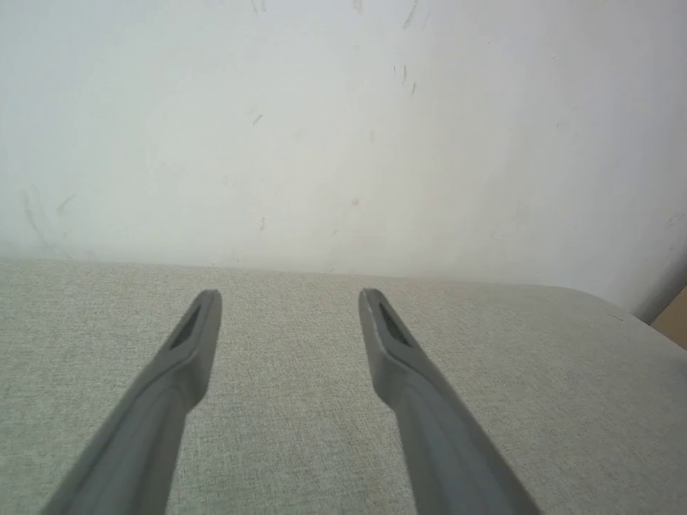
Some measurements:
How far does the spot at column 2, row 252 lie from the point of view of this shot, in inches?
14.1 in
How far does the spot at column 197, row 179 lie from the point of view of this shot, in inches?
15.6 in
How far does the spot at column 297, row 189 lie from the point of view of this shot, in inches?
17.7 in
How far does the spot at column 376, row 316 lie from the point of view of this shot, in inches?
3.6 in
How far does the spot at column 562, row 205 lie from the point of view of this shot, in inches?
25.4 in
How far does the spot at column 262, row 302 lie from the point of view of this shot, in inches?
11.1 in
